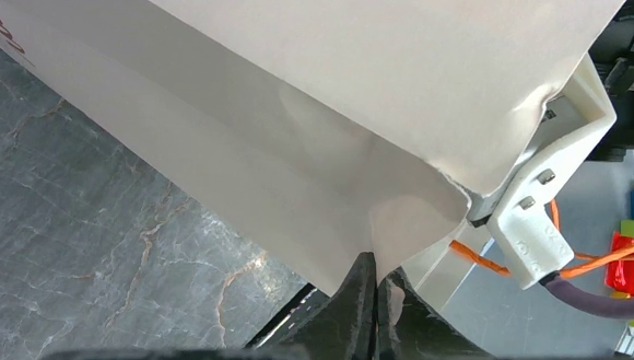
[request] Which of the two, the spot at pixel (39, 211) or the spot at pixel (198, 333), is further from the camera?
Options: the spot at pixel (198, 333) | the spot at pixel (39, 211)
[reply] the spot at pixel (198, 333)
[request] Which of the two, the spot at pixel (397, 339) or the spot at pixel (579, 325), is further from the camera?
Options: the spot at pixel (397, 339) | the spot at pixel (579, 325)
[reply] the spot at pixel (579, 325)
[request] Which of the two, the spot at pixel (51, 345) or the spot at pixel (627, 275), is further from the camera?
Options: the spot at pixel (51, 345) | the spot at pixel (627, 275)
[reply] the spot at pixel (627, 275)
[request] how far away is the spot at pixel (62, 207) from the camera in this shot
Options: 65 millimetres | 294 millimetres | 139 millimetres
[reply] 294 millimetres
